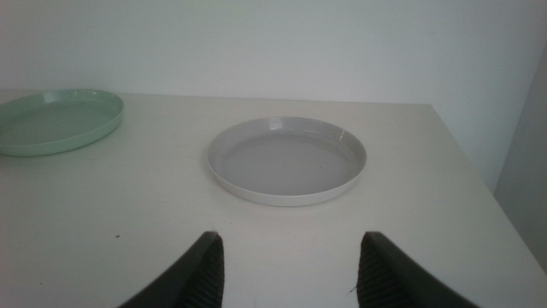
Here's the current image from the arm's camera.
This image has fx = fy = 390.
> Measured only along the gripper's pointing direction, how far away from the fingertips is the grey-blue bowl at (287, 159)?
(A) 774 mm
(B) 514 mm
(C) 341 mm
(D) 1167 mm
C
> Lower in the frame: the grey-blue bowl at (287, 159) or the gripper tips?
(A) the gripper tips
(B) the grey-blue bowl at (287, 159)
A
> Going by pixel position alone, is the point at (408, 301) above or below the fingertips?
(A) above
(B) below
B
